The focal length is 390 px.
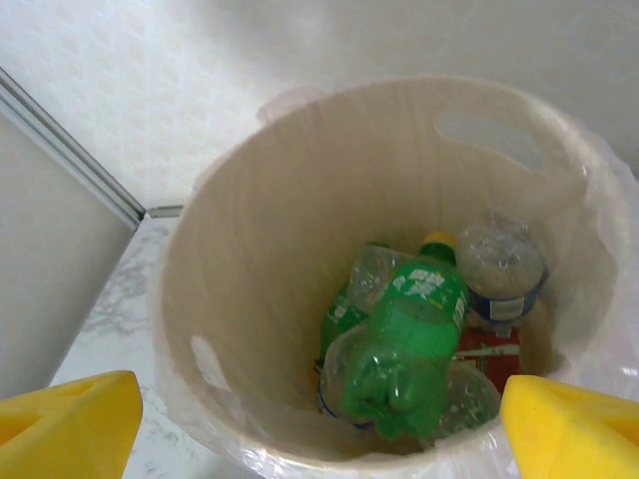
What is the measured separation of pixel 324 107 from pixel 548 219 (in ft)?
0.591

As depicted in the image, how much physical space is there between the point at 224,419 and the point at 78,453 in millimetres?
116

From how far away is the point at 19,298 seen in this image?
25.99 inches

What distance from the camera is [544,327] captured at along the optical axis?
1.035ft

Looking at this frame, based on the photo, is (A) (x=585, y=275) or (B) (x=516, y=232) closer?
(A) (x=585, y=275)

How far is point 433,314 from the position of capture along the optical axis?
0.813 ft

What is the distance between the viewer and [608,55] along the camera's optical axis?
41.2 cm

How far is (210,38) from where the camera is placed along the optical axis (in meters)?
0.488

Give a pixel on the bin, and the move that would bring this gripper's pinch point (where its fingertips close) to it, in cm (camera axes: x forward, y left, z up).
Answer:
(299, 200), offset (26.1, 1.9, 7.4)

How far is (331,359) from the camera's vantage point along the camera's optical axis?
0.300 m

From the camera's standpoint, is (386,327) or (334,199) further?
(334,199)

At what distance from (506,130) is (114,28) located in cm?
50.3

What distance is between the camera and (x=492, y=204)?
317 millimetres

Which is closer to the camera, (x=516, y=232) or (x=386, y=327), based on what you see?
(x=386, y=327)

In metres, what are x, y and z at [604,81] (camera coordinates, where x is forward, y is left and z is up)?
(0.435, -0.319, 0.181)

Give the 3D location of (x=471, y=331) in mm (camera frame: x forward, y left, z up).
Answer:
(353, -138, -80)

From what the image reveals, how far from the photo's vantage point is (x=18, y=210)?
666 mm

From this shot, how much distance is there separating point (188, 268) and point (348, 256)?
0.193 meters
